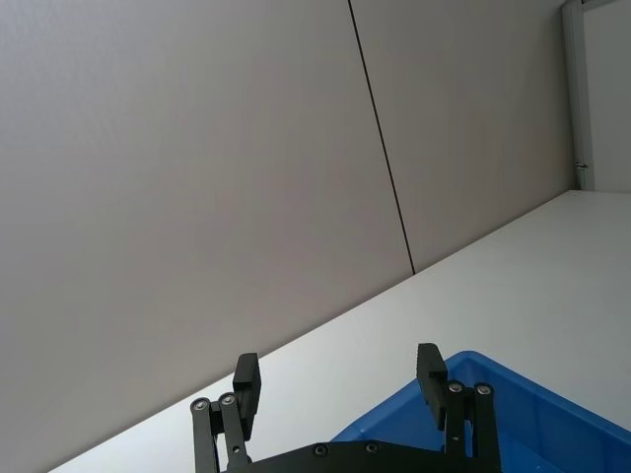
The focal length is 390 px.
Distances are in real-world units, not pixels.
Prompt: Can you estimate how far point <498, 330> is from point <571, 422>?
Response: 20.9 cm

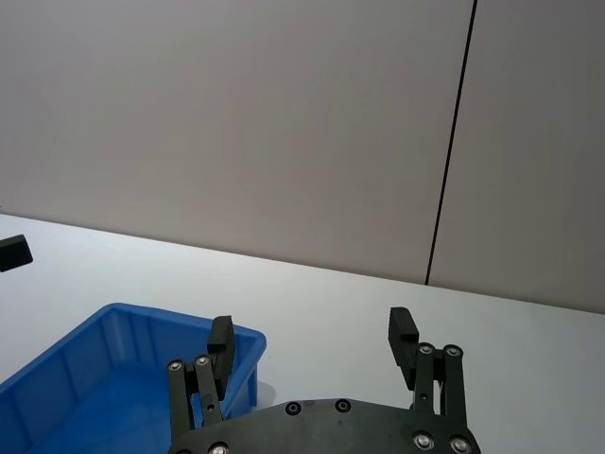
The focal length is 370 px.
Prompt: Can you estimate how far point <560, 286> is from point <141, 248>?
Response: 65.4 cm

